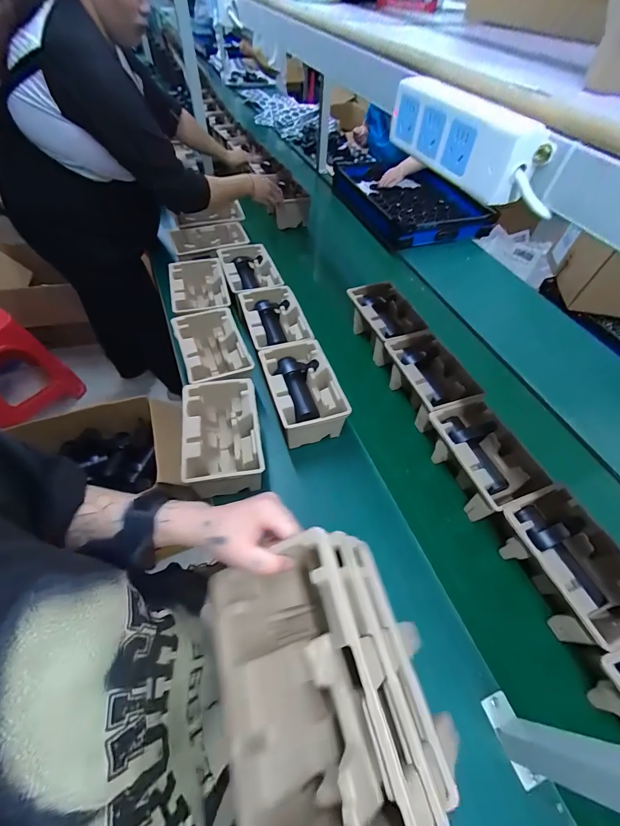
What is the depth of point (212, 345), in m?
0.766
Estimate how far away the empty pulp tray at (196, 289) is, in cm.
94.3
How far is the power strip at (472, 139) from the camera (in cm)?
30.0
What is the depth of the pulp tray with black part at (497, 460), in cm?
69.8
